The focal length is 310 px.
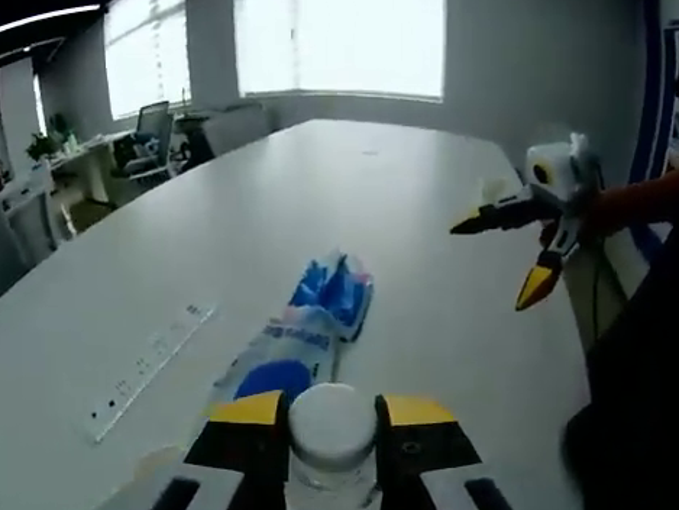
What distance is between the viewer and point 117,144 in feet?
7.40

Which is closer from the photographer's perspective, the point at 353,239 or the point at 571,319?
the point at 571,319

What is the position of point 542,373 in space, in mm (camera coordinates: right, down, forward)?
(269, 160, 324)

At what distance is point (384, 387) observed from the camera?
34.1 centimetres

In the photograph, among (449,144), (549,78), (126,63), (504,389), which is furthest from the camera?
(126,63)

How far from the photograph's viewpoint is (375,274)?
1.689 ft

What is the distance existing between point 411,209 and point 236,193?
1.579 feet

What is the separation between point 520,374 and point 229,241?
579mm

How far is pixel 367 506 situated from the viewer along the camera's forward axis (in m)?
0.22

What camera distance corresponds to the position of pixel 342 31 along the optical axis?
1.82 metres

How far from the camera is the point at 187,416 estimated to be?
30.2 centimetres

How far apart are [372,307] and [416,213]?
1.042 feet

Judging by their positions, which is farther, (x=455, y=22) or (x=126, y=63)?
(x=126, y=63)

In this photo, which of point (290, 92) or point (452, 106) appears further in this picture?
point (290, 92)

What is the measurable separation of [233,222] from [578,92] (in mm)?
2161

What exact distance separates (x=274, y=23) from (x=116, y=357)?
2586mm

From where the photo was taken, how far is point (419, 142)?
3.882 feet

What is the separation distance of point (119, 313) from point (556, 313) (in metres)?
0.75

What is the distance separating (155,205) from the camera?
0.82 meters

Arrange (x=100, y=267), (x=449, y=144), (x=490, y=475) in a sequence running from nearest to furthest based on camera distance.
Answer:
(x=490, y=475)
(x=100, y=267)
(x=449, y=144)

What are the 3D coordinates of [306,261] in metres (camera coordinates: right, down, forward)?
(-0.060, 0.012, 0.550)

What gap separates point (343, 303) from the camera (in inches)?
17.19

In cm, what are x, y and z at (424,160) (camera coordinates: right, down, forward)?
(29.6, -32.9, 100.5)
